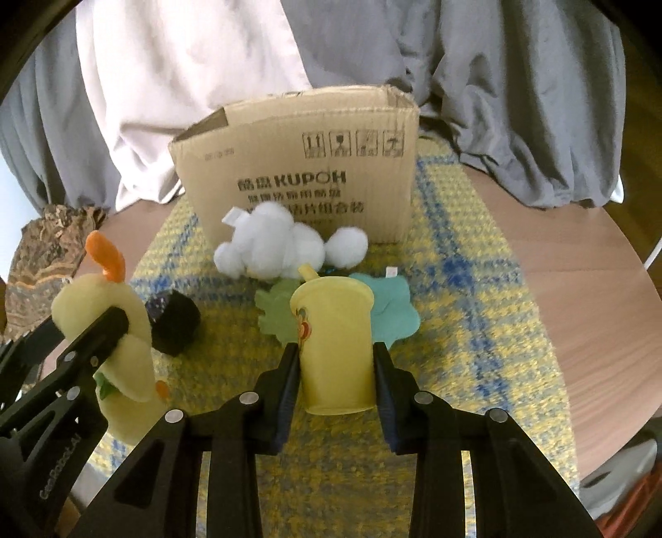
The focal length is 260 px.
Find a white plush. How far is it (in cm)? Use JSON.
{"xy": [269, 245], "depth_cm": 18.7}
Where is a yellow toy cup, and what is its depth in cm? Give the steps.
Pixel: (332, 309)
Edge pixels: (299, 340), (371, 339)
Apparent size = √((371 - 299)² + (340 - 339)²) = 72 px
Physical size ≈ 3.1 cm
Distance = focal length · physical size / apparent size = 260 · 3.1 / 72 = 11.2 cm
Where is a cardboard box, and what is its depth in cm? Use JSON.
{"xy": [334, 154], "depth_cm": 19.4}
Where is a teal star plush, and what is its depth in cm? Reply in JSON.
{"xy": [394, 316], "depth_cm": 20.1}
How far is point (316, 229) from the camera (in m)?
0.265
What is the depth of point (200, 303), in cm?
25.4
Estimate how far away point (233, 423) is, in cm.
6.1
